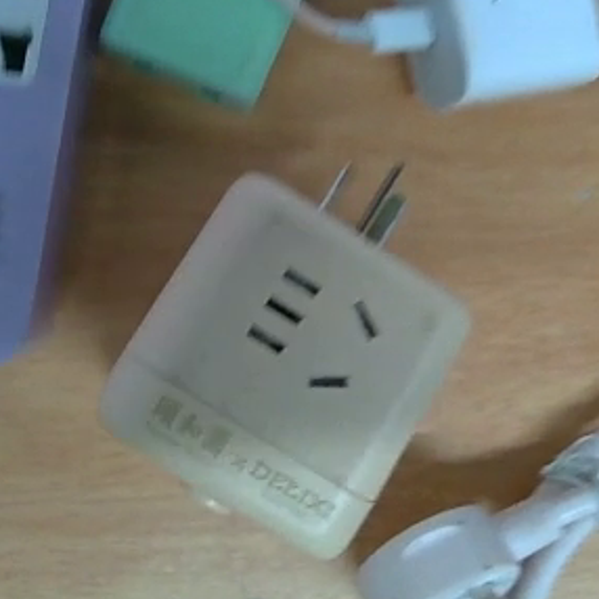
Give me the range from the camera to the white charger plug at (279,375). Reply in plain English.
About 6.1 inches from the camera.
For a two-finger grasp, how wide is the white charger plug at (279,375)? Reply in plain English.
Maybe 2.2 inches.
